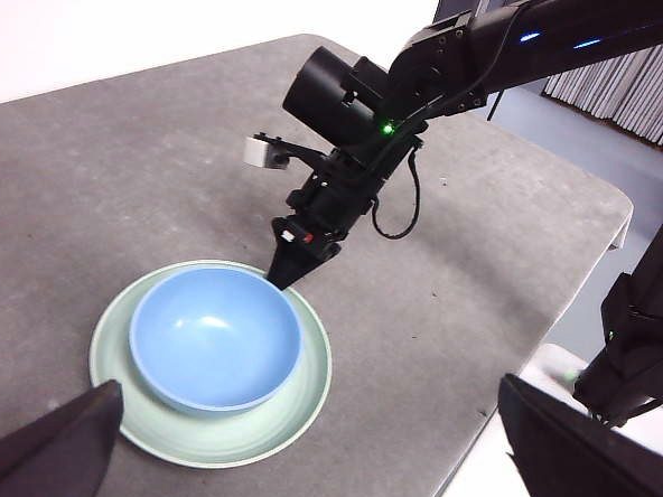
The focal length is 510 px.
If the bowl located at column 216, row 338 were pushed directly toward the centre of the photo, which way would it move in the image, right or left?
right

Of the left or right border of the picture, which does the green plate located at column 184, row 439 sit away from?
right

